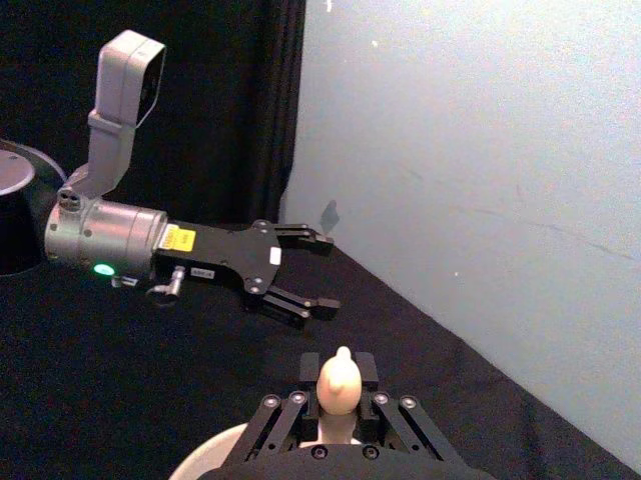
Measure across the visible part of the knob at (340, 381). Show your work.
Actual span ≈ 1.5 cm
Edges: (317, 381), (361, 381)
Span in the image = 361 - 317 = 44 px
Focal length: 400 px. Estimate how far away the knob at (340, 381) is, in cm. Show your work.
Distance = focal length · actual span / span in the image = 400 · 1.5 / 44 = 13.6 cm
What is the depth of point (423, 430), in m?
0.119
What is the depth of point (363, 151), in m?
0.697
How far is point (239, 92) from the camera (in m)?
0.878
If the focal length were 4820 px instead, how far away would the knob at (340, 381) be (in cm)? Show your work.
Distance = focal length · actual span / span in the image = 4820 · 1.5 / 44 = 164.3 cm
